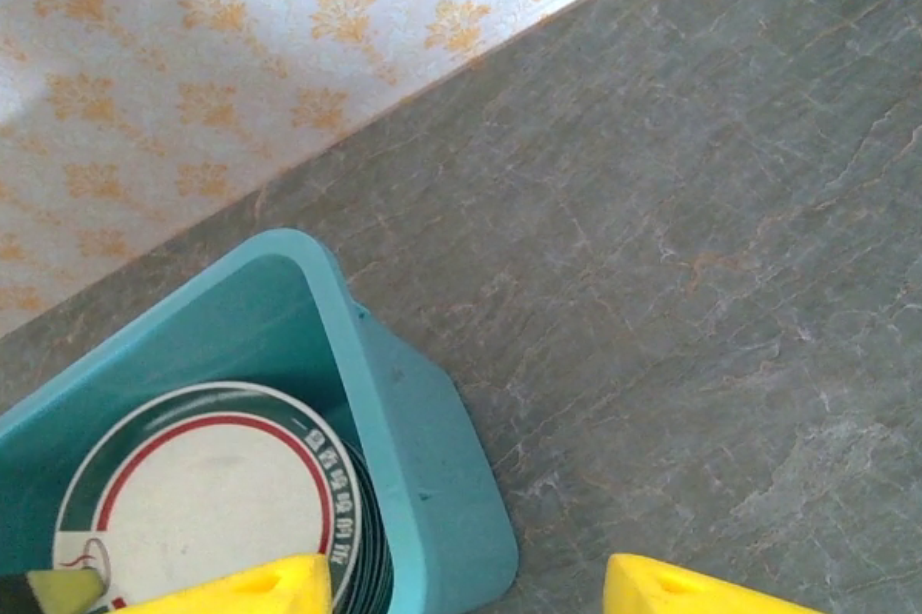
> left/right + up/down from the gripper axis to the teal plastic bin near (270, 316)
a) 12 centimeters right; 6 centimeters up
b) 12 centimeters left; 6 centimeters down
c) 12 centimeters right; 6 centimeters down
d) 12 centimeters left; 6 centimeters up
b
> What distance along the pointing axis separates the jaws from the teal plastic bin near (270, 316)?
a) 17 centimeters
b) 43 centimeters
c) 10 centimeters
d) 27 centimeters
d
